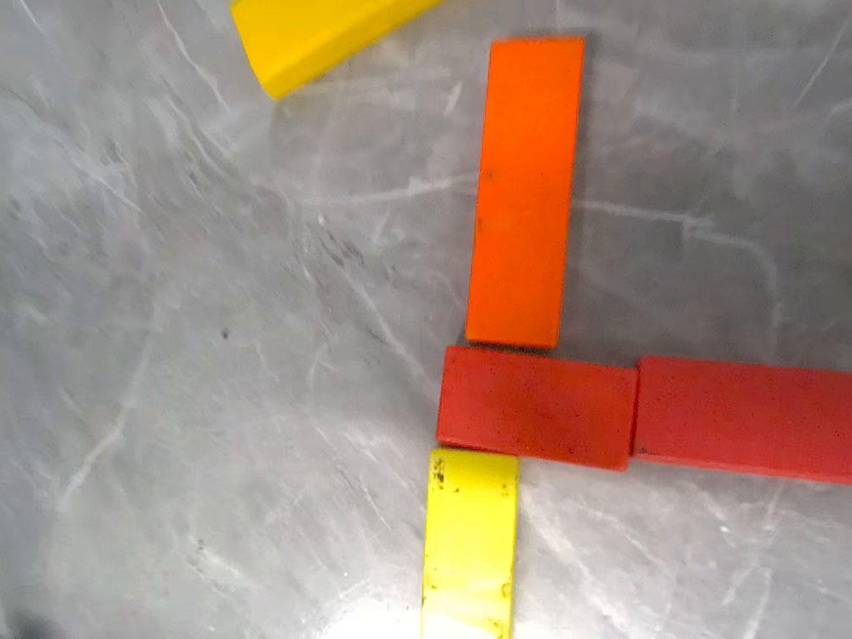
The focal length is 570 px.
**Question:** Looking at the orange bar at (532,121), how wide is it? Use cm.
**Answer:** roughly 2.8 cm

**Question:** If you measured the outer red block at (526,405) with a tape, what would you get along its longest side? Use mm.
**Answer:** Roughly 58 mm at its longest.

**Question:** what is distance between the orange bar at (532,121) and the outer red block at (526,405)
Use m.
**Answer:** Just about 0.082 m.

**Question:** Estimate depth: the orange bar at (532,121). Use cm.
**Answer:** Its depth is about 17.8 cm.

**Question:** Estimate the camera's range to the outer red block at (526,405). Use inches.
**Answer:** Estimated at 7.0 in.

